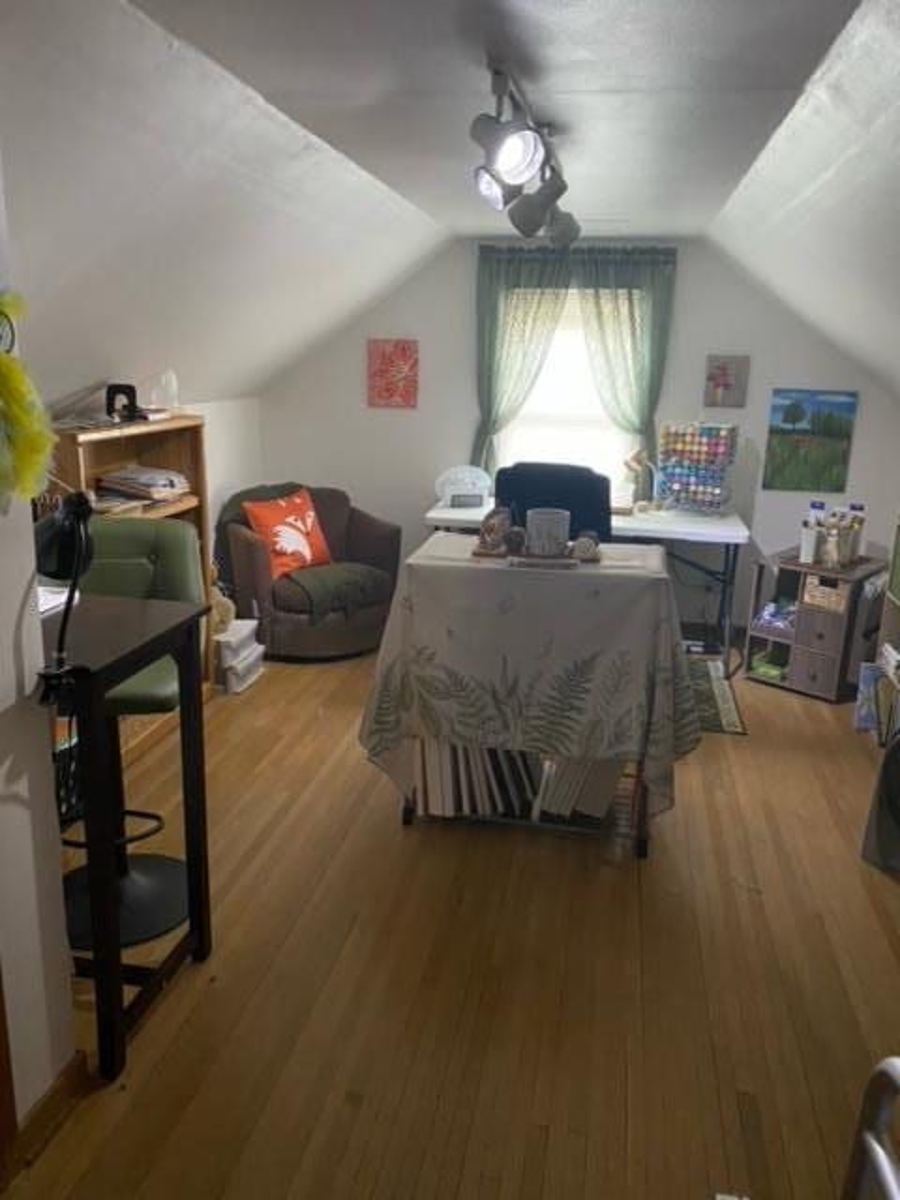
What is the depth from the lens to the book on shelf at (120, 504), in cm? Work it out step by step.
Opposite edges: (92, 503), (142, 509)
Real size across the view ≈ 19.5 cm
Size in the image = √((142 - 92)² + (509 - 503)²) = 50 px
Focal length ≈ 890 px
Distance = focal length × real size / size in the image = 890 × 19.5 / 50 = 347.1 cm
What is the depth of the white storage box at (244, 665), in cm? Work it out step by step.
Opposite edges: (258, 642), (226, 695)
Real size across the view ≈ 28.6 cm
Size in the image = √((258 - 226)² + (695 - 642)²) = 62 px
Distance = focal length × real size / size in the image = 890 × 28.6 / 62 = 410.5 cm
